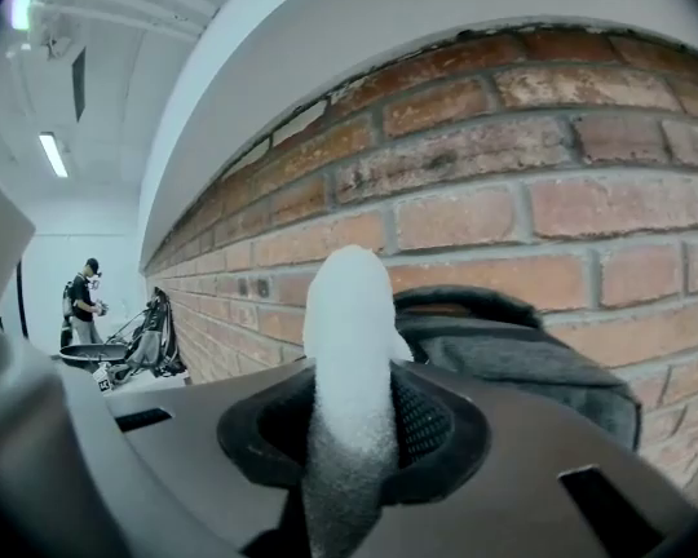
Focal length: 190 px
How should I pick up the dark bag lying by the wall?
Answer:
Grip its edge firmly and lift slowly.
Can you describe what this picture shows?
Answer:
A wide-angle view shows a pale, rounded, finger-like piece in front of a brick wall, with a dark bag beside it and a person in a cap standing in the background of a white room.
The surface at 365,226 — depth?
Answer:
About 19.3 centimetres.
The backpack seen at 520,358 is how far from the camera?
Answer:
About 8.0 centimetres.
